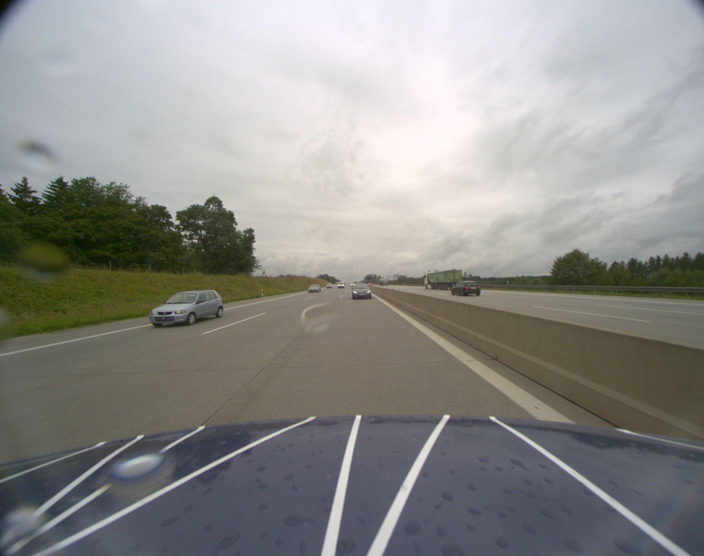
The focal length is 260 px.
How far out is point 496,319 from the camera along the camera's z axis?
11.6 meters

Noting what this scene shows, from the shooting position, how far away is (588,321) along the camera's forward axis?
33.6ft

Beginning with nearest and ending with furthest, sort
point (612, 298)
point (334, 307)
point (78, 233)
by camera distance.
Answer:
1. point (334, 307)
2. point (612, 298)
3. point (78, 233)

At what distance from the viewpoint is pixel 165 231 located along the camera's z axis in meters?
37.8

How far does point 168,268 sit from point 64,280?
61.1 ft

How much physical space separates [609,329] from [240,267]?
63.5 m

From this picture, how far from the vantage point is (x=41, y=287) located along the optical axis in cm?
1600

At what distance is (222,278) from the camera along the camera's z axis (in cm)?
3909

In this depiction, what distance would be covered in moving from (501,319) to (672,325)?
17.1 feet

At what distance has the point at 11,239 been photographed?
20.7 m

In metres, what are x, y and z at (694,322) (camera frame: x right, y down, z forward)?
(12.47, 1.63, 9.08)

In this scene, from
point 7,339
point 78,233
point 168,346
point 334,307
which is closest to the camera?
point 168,346

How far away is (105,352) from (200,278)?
28.8m

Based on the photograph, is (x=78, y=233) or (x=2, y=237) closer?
(x=2, y=237)

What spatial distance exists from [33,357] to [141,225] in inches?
1330

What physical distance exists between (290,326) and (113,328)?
8.40 metres

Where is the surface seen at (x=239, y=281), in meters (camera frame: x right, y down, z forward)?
(-17.96, 0.67, 42.42)

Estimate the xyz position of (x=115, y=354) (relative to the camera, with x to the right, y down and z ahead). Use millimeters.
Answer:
(-6258, 2041, 7048)

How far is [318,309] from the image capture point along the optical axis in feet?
55.2

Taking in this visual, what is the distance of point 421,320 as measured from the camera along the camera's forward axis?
10271mm

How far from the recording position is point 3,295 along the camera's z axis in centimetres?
1386

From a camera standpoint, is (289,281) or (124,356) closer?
(124,356)
